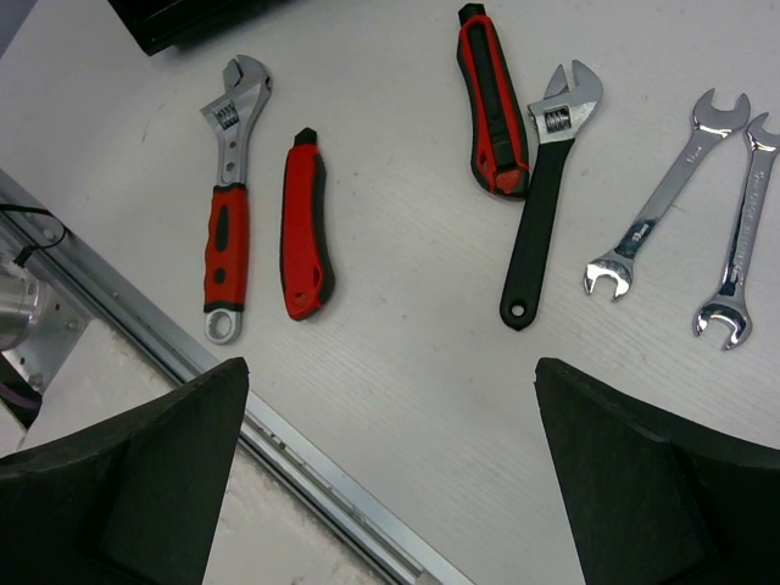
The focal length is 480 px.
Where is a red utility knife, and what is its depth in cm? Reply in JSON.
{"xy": [305, 262], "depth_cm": 35.6}
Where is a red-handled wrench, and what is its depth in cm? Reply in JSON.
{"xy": [232, 115], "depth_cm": 41.3}
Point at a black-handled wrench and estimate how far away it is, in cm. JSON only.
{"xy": [558, 116], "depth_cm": 32.9}
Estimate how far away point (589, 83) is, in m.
0.326
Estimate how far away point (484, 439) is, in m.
0.315
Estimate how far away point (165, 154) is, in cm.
44.3
